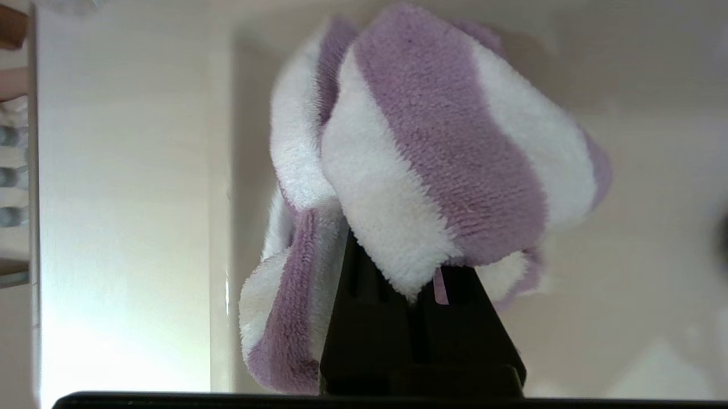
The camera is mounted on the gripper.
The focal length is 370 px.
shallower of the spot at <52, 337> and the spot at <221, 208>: the spot at <221, 208>
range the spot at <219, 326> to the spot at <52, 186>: 8.4 inches
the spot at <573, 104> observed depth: 8.4 inches
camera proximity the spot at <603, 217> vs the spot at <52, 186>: the spot at <603, 217>
